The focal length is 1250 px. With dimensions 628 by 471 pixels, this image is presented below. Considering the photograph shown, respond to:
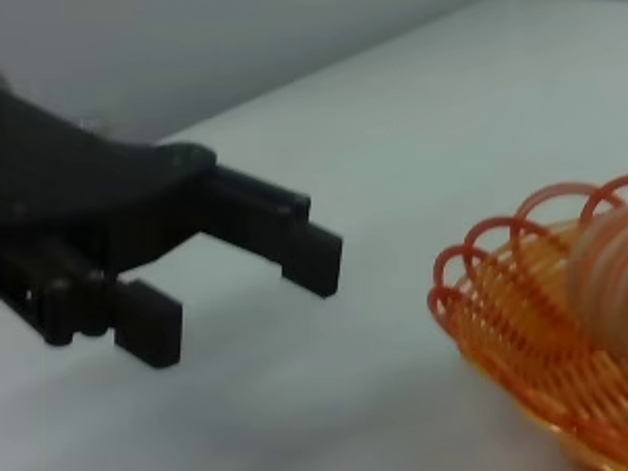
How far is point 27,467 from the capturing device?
19.47 inches

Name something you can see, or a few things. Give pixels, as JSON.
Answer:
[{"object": "basket", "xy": [560, 403]}]

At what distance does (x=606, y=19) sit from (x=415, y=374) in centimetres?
40.8

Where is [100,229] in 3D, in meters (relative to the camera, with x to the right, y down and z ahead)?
(-0.060, -0.002, 0.357)

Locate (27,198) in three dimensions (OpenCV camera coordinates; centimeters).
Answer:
(-8.1, -1.1, 35.7)

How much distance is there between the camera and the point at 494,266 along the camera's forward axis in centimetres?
44.3

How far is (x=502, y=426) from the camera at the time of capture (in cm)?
41.5

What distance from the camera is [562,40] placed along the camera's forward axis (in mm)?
779

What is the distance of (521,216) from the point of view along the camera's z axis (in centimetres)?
46.0

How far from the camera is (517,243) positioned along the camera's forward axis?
0.448 meters

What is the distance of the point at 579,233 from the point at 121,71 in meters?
0.505

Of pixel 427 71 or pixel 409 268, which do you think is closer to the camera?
pixel 409 268

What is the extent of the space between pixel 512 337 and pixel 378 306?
0.364ft

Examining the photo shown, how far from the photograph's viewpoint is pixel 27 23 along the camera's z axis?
32.31 inches

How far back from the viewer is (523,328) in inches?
16.72

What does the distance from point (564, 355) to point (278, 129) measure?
41.4 cm

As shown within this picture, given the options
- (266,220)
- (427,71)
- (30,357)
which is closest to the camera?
(266,220)

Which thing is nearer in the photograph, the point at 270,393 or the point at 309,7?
the point at 270,393
